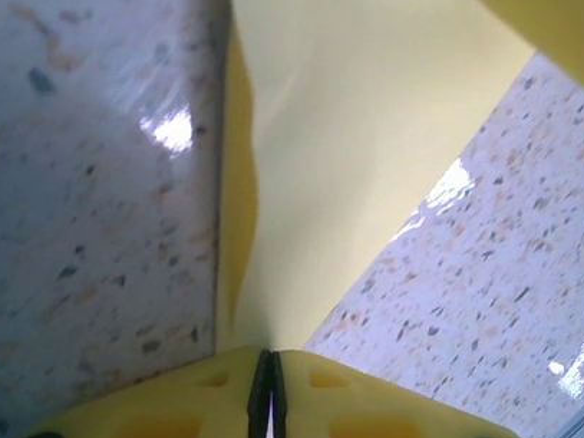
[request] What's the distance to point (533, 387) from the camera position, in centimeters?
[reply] 18.4 cm.
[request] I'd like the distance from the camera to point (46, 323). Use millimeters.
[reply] 67 mm.
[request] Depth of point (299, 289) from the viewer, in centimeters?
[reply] 9.0 cm, roughly.
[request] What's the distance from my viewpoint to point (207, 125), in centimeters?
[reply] About 6.7 cm from the camera.
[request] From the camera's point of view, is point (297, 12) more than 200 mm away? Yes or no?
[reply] no
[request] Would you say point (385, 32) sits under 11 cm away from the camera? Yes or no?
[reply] yes
